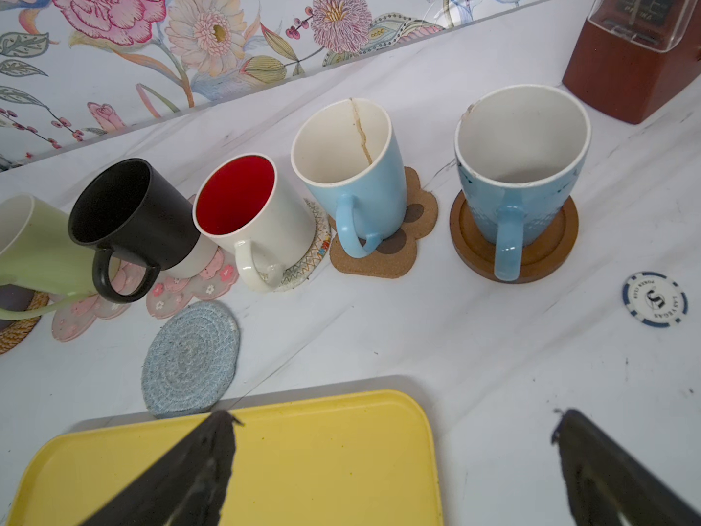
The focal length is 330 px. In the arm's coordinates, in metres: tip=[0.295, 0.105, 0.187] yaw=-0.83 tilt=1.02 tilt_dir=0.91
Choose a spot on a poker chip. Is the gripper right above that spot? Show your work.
Poker chip: pixel (653, 295)
Going straight down, the gripper lands at: (451, 438)
Error right in the image ≈ 0.162 m
Error up in the image ≈ 0.086 m
Image right, in the arm's axes = (cos(yaw), sin(yaw)) = (cos(-0.83), sin(-0.83)) = (0.675, -0.738)
Image up, in the arm's axes = (-sin(yaw), cos(yaw)) = (0.738, 0.675)
Move = error right × image right + error up × image up = 0.162 × (0.675, -0.738) + 0.086 × (0.738, 0.675) = (0.173, -0.062) m
Target = tip + move = (0.295, 0.105) + (0.173, -0.062) = (0.468, 0.043) m
Length of the move = √(0.173² + (-0.062)²) = 0.184 m
Lined up (within 0.02 m)? 0.184 ≥ 0.02, so no
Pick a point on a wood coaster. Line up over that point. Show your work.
Wood coaster: pixel (546, 254)
Going straight down, the gripper lands at: (451, 438)
Error right in the image ≈ 0.093 m
Error up in the image ≈ 0.125 m
Image right, in the arm's axes = (cos(yaw), sin(yaw)) = (cos(-0.83), sin(-0.83)) = (0.675, -0.738)
Image up, in the arm's axes = (-sin(yaw), cos(yaw)) = (0.738, 0.675)
Move = error right × image right + error up × image up = 0.093 × (0.675, -0.738) + 0.125 × (0.738, 0.675) = (0.155, 0.016) m
Target = tip + move = (0.295, 0.105) + (0.155, 0.016) = (0.450, 0.121) m
Length of the move = √(0.155² + 0.016²) = 0.156 m
Lined up before the move (within 0.02 m)? 0.156 ≥ 0.02, so no
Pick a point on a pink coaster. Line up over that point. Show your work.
Pink coaster: pixel (170, 295)
Going straight down, the gripper lands at: (451, 438)
Error right in the image ≈ -0.303 m
Error up in the image ≈ 0.134 m
Image right, in the arm's axes = (cos(yaw), sin(yaw)) = (cos(-0.83), sin(-0.83)) = (0.675, -0.738)
Image up, in the arm's axes = (-sin(yaw), cos(yaw)) = (0.738, 0.675)
Move = error right × image right + error up × image up = -0.303 × (0.675, -0.738) + 0.134 × (0.738, 0.675) = (-0.106, 0.314) m
Target = tip + move = (0.295, 0.105) + (-0.106, 0.314) = (0.189, 0.419) m
Length of the move = √((-0.106)² + 0.314²) = 0.331 m
Lined up before the move (within 0.02 m)? 0.331 ≥ 0.02, so no
